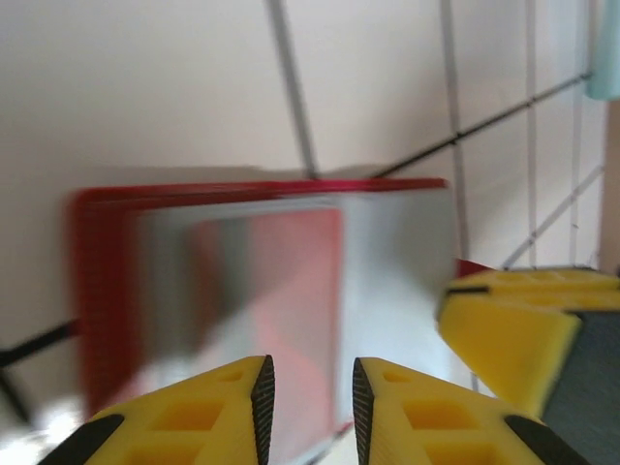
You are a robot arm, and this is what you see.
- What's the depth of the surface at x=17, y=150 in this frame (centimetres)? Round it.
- 8 cm
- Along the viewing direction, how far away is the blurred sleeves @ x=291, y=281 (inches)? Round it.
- 5 in
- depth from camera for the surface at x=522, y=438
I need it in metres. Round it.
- 0.06 m
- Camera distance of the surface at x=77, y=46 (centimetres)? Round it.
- 8 cm
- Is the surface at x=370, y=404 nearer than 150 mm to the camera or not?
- yep
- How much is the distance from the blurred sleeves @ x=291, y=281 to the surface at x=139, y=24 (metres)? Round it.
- 0.08 m
